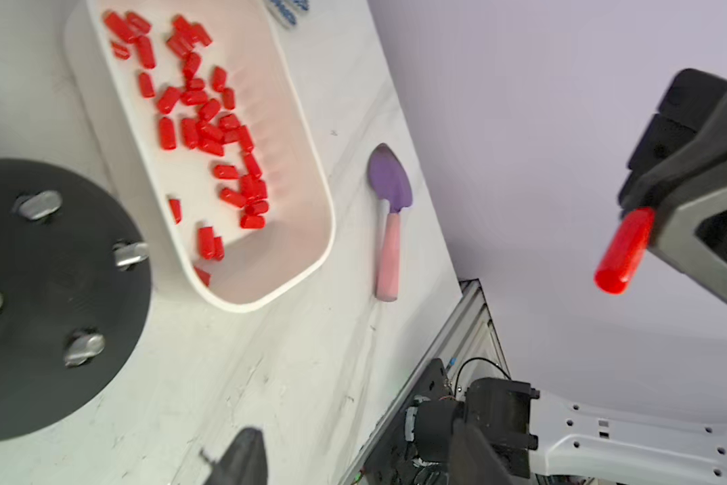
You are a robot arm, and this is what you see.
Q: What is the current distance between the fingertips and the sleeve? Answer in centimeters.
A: It's 8.8 centimeters.
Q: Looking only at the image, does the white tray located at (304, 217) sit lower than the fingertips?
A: No.
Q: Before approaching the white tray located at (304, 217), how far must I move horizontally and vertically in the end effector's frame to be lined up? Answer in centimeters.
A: Move the gripper 5.7 centimeters left and 12.1 centimeters down.
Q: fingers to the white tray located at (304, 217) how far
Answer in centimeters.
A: It's 33.6 centimeters.
